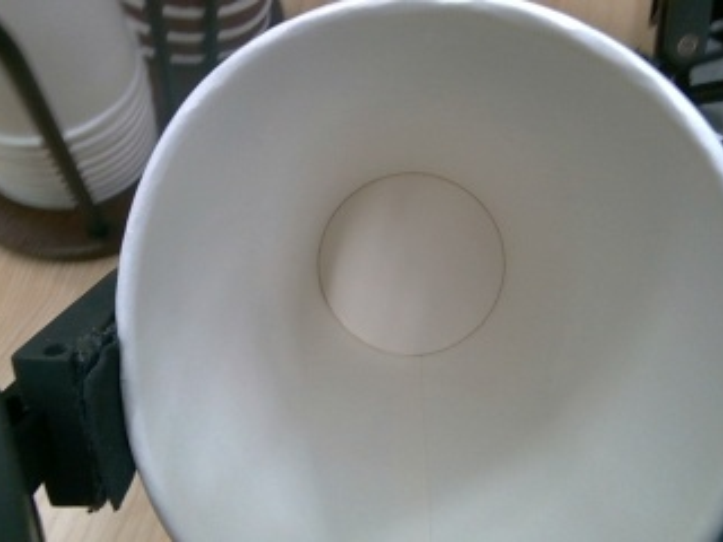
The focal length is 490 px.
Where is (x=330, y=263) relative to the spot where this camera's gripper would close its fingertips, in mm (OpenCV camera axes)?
(-13, -10, 23)

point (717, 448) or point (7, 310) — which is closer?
point (717, 448)

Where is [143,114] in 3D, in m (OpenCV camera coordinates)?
(-0.089, -0.064, 0.196)

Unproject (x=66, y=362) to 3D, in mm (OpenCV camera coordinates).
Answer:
(-37, 12, 60)

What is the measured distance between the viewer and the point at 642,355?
0.08 m

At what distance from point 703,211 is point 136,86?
186 mm

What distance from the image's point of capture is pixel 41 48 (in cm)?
14.1

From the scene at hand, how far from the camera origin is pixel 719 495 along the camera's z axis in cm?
6.5

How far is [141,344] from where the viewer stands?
7.0 centimetres

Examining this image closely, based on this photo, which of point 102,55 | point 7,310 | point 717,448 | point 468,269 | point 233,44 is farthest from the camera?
point 233,44

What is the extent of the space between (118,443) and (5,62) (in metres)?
0.10

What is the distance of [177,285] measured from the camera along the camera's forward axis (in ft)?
0.25

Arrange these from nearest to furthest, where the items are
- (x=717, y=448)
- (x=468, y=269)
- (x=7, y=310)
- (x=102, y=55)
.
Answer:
(x=717, y=448)
(x=468, y=269)
(x=102, y=55)
(x=7, y=310)

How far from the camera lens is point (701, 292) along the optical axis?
0.232ft

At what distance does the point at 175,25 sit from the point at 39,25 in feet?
0.31

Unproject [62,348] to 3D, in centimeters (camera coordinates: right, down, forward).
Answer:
(-4.0, 1.0, 6.3)

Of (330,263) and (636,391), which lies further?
(330,263)

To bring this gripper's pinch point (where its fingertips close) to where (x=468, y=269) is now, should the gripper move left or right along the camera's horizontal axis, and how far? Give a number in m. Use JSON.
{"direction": "right", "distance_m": 0.024}

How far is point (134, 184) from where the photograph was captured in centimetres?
21.3

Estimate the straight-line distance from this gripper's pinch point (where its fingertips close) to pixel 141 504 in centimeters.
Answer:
13.5

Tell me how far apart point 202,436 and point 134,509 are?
13.0 centimetres

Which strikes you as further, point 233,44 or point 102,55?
point 233,44

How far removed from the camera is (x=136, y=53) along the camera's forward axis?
0.597 ft

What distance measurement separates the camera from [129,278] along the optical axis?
0.07 metres

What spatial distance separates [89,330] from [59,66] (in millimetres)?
124

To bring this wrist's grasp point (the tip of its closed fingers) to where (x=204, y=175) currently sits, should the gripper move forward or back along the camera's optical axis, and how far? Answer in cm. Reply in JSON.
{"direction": "back", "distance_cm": 3.9}
